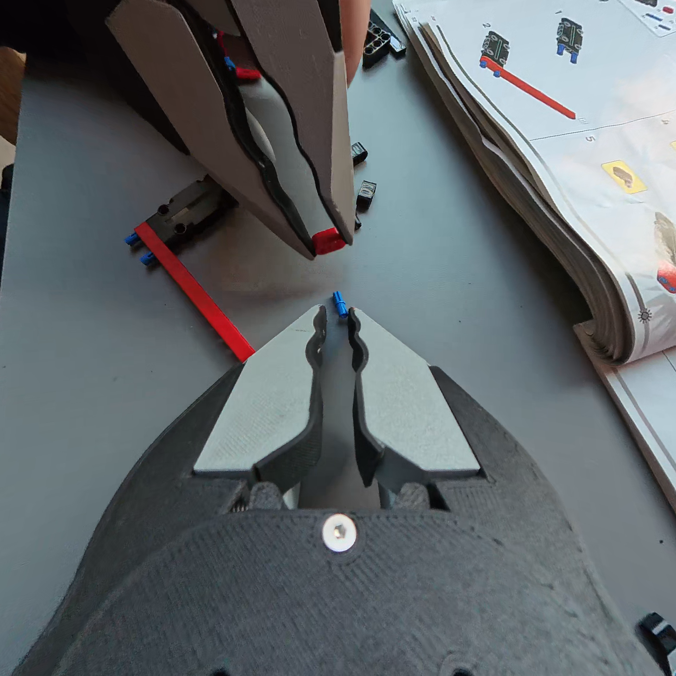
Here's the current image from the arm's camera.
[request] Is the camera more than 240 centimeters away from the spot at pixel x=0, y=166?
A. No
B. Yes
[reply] A
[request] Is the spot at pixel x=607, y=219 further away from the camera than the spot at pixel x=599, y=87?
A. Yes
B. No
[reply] B
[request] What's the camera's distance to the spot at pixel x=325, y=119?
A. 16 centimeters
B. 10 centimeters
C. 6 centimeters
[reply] B
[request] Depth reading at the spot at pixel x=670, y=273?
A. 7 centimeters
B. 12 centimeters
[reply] B
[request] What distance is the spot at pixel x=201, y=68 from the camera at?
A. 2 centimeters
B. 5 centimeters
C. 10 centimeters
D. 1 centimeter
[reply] C
